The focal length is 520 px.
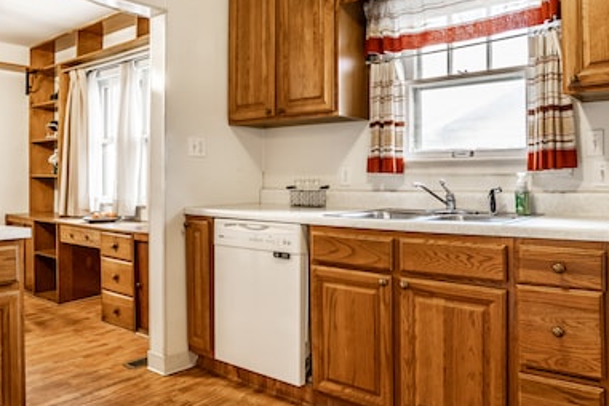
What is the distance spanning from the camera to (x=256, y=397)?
2687 mm

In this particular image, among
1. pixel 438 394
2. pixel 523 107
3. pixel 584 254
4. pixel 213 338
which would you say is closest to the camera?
pixel 584 254

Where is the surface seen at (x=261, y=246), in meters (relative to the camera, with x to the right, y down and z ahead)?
(-0.21, 0.21, 2.61)

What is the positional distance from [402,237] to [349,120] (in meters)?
1.09

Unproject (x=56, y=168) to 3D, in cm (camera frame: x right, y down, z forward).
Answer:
(-249, -36, 542)

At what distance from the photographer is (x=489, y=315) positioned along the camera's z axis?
1.90 m

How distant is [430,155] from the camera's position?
2.75 m

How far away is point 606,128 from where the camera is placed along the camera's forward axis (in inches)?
84.4

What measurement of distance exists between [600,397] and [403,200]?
1.39 meters

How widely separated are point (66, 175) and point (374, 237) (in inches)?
155

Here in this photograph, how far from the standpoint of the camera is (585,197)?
2186 mm

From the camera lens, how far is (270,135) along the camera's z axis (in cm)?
350

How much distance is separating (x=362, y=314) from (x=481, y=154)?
3.32 ft

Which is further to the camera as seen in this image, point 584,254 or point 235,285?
point 235,285

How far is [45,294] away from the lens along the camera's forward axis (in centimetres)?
502

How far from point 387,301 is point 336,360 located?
1.35 feet

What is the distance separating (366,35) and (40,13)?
3.07m

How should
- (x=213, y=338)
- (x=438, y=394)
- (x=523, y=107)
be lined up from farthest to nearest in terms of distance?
(x=213, y=338)
(x=523, y=107)
(x=438, y=394)

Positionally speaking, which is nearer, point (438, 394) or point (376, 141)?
point (438, 394)

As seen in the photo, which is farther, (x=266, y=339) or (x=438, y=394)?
(x=266, y=339)

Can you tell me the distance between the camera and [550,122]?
220 centimetres

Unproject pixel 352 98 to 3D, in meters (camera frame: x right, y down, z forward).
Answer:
(0.27, -0.58, 2.85)

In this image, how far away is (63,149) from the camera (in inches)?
203
